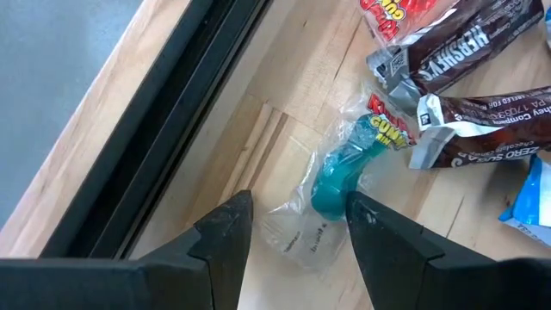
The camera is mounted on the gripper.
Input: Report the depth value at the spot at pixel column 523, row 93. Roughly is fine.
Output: 10 centimeters
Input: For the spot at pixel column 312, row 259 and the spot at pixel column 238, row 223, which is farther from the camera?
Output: the spot at pixel column 312, row 259
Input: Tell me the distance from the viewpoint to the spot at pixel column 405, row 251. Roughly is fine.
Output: 7 centimeters
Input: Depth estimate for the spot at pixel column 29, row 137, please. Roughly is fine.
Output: 10 centimeters
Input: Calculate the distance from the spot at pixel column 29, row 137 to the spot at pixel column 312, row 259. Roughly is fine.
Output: 11 centimeters
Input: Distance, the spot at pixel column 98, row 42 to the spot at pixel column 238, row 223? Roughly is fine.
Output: 9 centimeters
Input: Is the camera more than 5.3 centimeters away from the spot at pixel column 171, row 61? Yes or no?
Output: yes
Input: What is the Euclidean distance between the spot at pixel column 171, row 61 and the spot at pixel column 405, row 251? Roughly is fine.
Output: 9 centimeters
